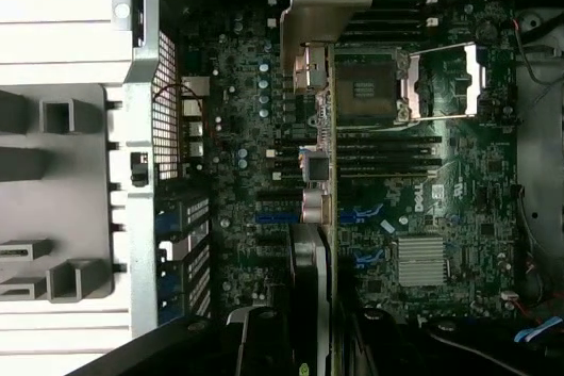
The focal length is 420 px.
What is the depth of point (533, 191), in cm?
40.2
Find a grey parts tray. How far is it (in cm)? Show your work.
Location: (28, 236)
Endpoints: (30, 85), (30, 298)
Span in pixels = 298 - 85 = 213 px
Physical span ~ 20.1 cm
Distance = focal length * physical span / span in pixels = 420 * 20.1 / 213 = 39.6 cm
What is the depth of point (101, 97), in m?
0.402
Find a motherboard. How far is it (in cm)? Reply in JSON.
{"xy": [423, 90], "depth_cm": 38.7}
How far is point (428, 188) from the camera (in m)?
0.387
